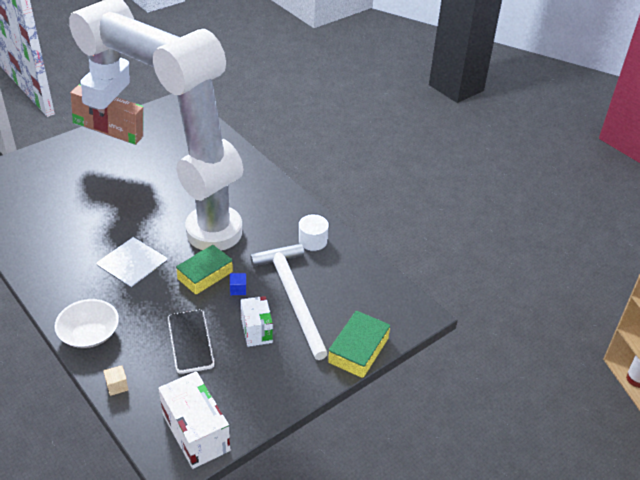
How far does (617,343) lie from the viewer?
8.751ft

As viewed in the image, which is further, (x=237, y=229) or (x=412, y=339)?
(x=237, y=229)

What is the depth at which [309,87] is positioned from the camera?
3.86 meters

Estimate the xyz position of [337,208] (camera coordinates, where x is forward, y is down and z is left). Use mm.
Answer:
(3231, -124, -69)

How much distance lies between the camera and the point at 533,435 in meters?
2.49

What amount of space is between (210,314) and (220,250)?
0.489 ft

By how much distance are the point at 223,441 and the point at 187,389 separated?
0.11 metres

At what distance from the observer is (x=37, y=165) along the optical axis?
1.93 meters

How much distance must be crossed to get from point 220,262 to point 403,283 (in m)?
0.38

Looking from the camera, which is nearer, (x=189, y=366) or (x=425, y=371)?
(x=189, y=366)

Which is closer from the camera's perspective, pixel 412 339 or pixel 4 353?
pixel 412 339

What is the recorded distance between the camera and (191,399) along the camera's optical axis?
4.493 feet

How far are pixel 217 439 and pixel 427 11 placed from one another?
134.81 inches

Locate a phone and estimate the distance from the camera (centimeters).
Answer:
(190, 341), 155.0 centimeters

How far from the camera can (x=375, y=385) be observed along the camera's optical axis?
260.6cm

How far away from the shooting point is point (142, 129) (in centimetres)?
187.5

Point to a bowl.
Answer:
(86, 323)

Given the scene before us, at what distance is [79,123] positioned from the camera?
6.186ft

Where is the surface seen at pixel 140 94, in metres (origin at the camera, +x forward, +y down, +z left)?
(3.768, -0.668, 0.824)
